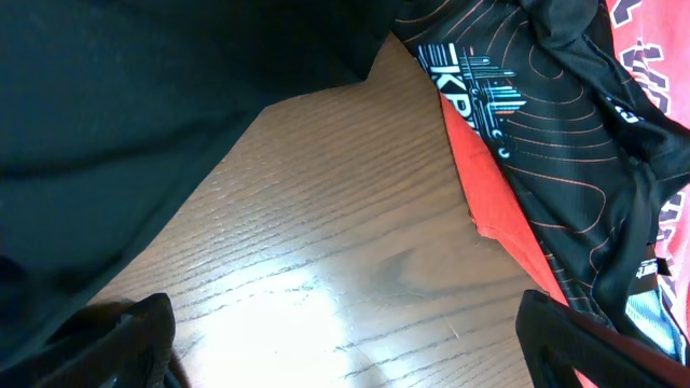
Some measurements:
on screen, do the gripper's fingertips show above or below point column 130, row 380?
above
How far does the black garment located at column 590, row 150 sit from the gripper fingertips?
19.2 cm
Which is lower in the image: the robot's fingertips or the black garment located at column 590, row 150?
the robot's fingertips
